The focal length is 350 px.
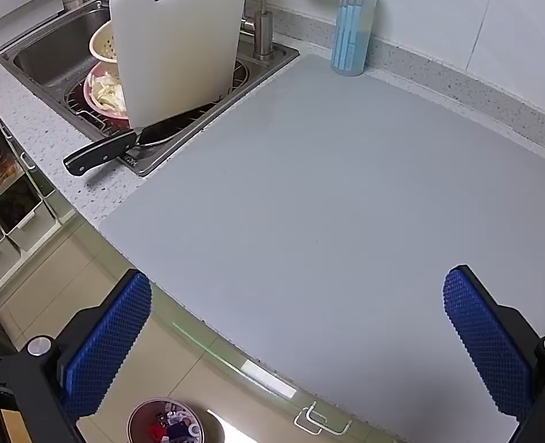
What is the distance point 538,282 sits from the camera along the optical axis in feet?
1.144

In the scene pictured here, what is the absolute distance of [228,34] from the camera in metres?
0.500

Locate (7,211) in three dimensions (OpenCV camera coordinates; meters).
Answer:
(-1.077, 0.002, 1.136)

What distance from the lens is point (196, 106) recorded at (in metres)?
0.537

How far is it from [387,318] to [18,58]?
104.4cm

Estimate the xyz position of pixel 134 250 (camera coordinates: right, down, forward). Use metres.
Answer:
(-0.159, 0.036, 0.383)

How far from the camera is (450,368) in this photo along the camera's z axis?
30.4cm

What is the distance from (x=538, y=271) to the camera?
14.03 inches

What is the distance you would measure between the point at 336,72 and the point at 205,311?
47.0cm

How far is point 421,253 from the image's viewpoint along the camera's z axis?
0.382 metres

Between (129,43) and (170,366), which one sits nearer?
(129,43)

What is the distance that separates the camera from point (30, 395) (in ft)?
0.184

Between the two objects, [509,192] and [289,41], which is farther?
[289,41]

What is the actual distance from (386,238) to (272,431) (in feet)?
2.818

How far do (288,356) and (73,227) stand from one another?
136.4 cm

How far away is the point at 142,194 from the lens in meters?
0.428

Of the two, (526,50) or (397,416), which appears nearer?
(397,416)

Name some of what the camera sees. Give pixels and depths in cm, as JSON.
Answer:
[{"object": "tiled floor", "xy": [204, 381], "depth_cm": 104.7}, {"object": "grey mat", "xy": [352, 202], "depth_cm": 42.3}, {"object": "white cutting board", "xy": [181, 36], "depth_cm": 41.7}, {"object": "sink", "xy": [55, 59], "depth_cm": 80.2}]
